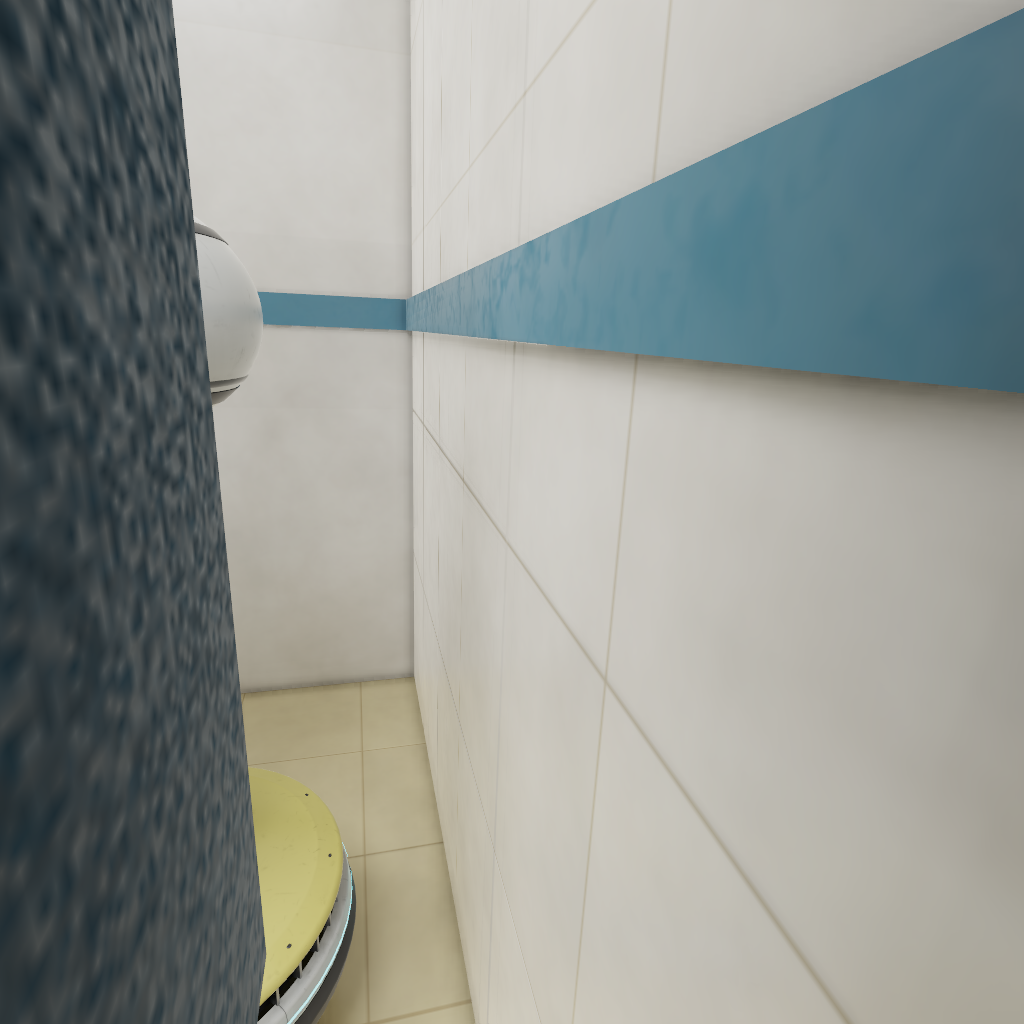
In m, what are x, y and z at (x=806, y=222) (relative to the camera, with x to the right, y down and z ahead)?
(0.083, -0.082, 0.172)

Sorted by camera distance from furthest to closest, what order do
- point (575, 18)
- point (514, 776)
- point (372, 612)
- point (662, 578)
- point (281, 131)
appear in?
point (372, 612)
point (281, 131)
point (514, 776)
point (575, 18)
point (662, 578)

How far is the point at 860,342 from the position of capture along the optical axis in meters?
0.155

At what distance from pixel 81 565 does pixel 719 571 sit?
22.2 centimetres

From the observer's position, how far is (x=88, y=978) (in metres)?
0.066

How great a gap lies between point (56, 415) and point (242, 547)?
62.50 inches

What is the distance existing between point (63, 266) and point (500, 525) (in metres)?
0.558

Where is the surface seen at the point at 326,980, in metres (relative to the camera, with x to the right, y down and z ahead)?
(-0.227, 0.574, 0.745)

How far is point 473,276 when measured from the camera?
639 millimetres

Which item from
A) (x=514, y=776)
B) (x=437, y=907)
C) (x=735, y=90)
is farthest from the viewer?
(x=437, y=907)

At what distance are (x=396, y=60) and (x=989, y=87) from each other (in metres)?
1.516

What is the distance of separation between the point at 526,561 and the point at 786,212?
37.9 cm

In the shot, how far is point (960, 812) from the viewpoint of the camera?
0.487ft

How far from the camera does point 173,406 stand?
0.103 metres

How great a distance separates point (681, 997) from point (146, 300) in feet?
1.155

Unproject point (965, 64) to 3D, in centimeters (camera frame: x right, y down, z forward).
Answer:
(9.4, -9.3, 12.6)

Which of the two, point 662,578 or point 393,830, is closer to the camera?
point 662,578

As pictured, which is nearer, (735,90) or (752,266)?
(752,266)

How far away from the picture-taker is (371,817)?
1.235 metres

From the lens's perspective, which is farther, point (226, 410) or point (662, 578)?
point (226, 410)

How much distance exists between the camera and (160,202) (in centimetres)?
10.0

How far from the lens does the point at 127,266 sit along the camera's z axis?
0.084 m

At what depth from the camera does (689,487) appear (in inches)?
10.43
